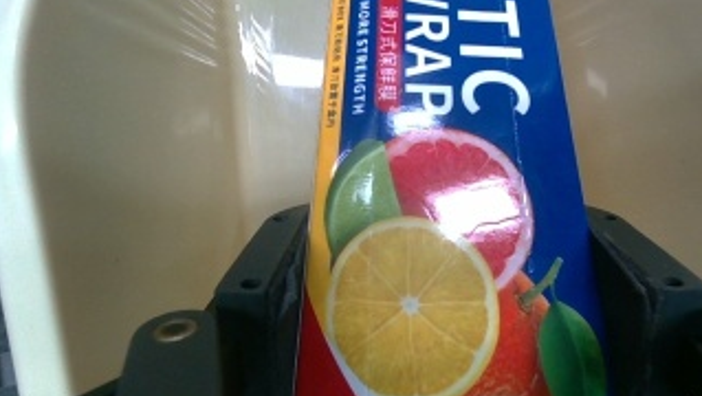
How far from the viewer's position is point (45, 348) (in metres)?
0.099

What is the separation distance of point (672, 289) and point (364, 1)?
0.293 feet

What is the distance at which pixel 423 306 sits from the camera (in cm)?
8.2

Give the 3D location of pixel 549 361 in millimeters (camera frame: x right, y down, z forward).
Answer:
(34, 28, 78)

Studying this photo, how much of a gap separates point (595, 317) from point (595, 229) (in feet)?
0.054

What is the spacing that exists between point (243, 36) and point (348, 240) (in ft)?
0.591

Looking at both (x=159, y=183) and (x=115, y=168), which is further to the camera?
(x=159, y=183)

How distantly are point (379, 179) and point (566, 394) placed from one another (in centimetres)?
5.0

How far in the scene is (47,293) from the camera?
9.8cm

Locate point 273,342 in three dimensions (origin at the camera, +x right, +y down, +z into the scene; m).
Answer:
(-0.012, 0.022, 0.074)

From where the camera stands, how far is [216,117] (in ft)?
0.728

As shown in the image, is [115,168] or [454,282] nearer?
[454,282]

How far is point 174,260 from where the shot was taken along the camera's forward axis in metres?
0.160

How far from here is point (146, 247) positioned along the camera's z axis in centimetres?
14.1

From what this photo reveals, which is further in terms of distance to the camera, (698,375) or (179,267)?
(179,267)

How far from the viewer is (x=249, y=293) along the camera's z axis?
7.2 cm

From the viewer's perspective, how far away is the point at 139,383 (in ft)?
0.194

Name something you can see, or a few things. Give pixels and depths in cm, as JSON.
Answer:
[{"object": "bin", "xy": [150, 166], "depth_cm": 14.8}, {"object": "box", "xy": [445, 309], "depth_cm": 8.2}]
